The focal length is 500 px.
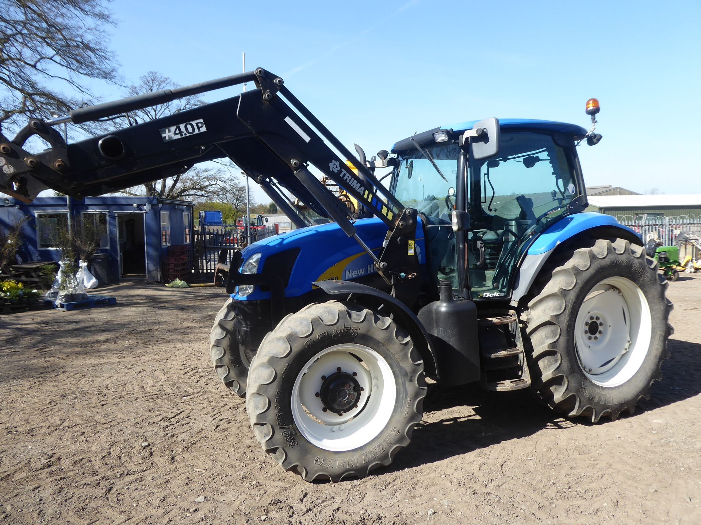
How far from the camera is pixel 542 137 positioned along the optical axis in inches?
184

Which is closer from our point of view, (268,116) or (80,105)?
(268,116)

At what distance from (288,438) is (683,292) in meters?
11.4

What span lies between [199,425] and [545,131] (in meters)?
4.11

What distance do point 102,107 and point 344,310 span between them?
6.52 feet

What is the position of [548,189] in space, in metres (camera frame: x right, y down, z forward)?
(1.87, -0.69, 4.72)

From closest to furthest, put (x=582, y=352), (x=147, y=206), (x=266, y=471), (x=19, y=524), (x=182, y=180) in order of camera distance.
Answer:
(x=19, y=524)
(x=266, y=471)
(x=582, y=352)
(x=147, y=206)
(x=182, y=180)

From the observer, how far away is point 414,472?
3.47 meters

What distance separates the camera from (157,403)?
4949 millimetres

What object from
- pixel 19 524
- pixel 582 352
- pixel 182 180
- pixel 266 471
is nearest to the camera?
pixel 19 524

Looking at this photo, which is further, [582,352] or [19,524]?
[582,352]

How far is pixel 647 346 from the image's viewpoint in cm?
459

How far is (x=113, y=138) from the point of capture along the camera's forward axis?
3.18 metres

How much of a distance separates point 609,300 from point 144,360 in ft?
18.3

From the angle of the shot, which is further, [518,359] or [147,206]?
[147,206]

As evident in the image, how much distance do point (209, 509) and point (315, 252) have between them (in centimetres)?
197

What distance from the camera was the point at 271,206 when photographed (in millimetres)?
63875

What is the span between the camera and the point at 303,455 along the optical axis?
331 centimetres

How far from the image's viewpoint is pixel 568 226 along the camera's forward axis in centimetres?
439

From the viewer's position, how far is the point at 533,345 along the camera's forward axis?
4055mm

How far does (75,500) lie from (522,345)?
11.2 ft

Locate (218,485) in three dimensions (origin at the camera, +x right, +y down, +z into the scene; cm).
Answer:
(-88, 149, 334)

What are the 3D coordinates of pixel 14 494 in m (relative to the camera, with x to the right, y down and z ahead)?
(-2.18, 1.51, 3.25)
